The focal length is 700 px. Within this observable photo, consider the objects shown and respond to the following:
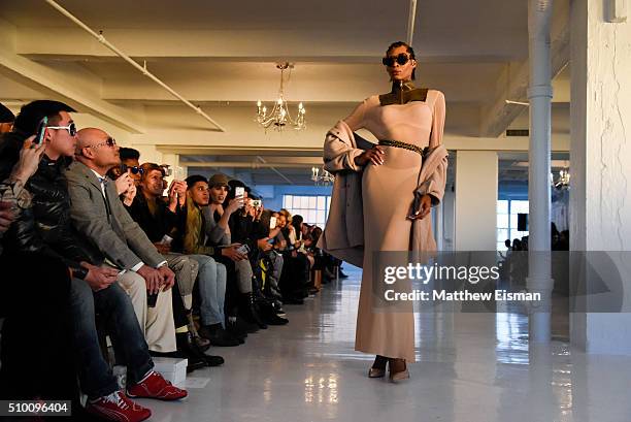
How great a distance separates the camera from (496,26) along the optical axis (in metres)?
7.84

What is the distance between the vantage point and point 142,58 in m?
8.49

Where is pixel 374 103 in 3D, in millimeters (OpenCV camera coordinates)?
(309, -560, 3645)

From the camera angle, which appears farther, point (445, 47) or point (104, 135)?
point (445, 47)

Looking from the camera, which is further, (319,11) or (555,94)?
(555,94)

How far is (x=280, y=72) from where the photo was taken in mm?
10742

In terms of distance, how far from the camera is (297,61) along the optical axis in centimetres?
839

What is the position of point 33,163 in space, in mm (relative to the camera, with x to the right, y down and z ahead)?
(-893, -150, 2213)

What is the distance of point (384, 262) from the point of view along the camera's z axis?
3455mm

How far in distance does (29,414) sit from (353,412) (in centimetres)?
119

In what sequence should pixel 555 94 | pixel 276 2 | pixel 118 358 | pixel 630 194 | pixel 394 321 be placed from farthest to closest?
pixel 555 94 → pixel 276 2 → pixel 630 194 → pixel 394 321 → pixel 118 358

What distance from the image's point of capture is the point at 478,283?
27.7 feet

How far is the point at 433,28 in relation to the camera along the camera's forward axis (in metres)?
7.84

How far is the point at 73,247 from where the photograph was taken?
2.56 meters

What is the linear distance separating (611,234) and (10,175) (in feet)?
13.1

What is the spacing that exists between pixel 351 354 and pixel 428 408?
1.38 metres

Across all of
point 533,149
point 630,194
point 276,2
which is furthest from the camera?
point 276,2

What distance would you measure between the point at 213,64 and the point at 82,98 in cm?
209

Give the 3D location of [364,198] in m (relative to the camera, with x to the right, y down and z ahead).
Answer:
(0.25, -0.06, 3.55)

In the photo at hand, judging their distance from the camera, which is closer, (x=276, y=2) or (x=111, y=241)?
(x=111, y=241)

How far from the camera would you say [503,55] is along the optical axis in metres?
8.12

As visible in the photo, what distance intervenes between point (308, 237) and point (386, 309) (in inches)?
361

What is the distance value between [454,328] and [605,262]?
1459 millimetres
